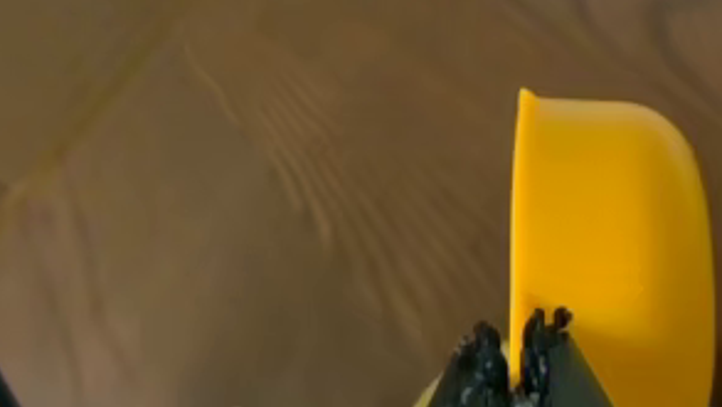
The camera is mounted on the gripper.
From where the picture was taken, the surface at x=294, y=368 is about 540 millimeters away.
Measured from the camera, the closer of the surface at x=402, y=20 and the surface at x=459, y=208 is the surface at x=459, y=208.
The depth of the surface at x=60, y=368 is 751 millimeters.
